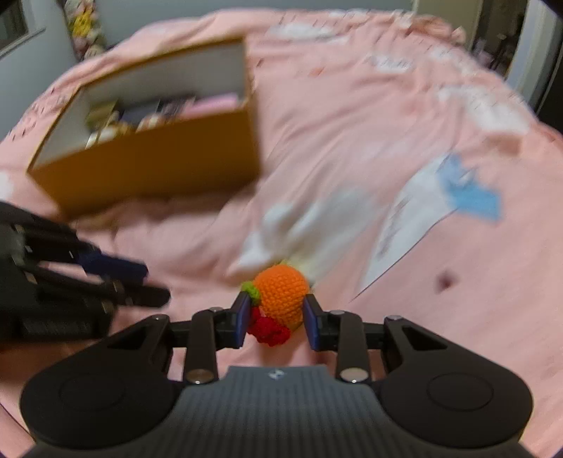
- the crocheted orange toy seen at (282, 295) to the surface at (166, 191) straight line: 214 mm
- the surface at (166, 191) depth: 290 mm
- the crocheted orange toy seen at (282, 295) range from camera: 147 mm
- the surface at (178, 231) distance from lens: 261 mm
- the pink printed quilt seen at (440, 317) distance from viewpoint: 105 mm
